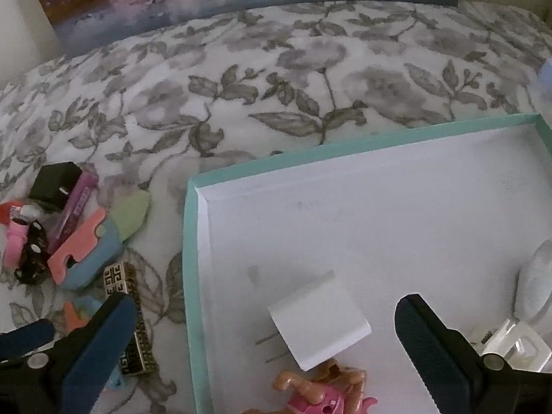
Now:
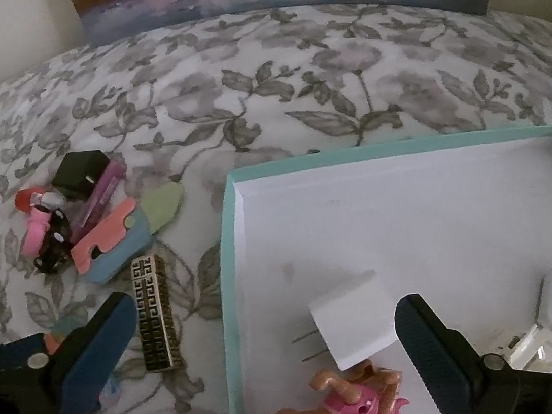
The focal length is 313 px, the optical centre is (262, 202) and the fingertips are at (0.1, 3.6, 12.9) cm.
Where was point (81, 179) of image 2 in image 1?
[55, 191]
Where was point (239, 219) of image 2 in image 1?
[203, 224]
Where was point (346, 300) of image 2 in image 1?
[308, 300]
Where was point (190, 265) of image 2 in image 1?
[158, 271]
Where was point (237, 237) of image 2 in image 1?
[201, 242]
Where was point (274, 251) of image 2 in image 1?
[241, 254]
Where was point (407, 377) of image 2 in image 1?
[371, 376]
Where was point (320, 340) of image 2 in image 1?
[281, 341]
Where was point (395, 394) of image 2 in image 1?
[360, 393]
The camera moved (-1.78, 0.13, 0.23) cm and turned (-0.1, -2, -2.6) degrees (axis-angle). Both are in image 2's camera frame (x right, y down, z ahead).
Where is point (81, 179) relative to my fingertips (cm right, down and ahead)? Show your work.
Match in image 1: (55, 191)
Lens distortion: too large to triangulate
Estimated depth ~ 23.2 cm
Right of the camera ~ -15.2 cm
Down from the camera ~ -1.9 cm
Offset = (right, down, depth) - fingertips = (-15.2, -1.9, 23.2) - (0.1, 3.6, 12.9) = (-15.3, -5.5, 10.3) cm
Would closing now pinch that exact spot? no
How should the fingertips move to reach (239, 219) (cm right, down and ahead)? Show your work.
Match in image 1: (203, 224)
Lens distortion: small
Without the rotation = (203, 224) rotated by (0.1, 2, 2.6) degrees = (213, 221)
Disparity in x = 213 - 239 = -26 px
Pixels from centre = 213 - 262 = -49 px
Depth = (focal length * move right - pixels from centre * move ahead) / disparity = (313 * (-1.78) - (-49) * 0.23) / (-26) = (-557.14 - (-11.27)) / (-26) = -545.87 / (-26) = 21.0 cm
Right of the camera = (x - centre x) * depth / focal length = (239 - 262) * 21.0 / 313 = -1.5 cm
Down from the camera = (y - centre y) * depth / focal length = (219 - 202) * 21.0 / 313 = 1.1 cm
Offset = (right, down, depth) - fingertips = (-1.5, 1.1, 21.0) - (0.1, 3.6, 12.9) = (-1.6, -2.5, 8.1) cm
Would closing now pinch that exact spot? no
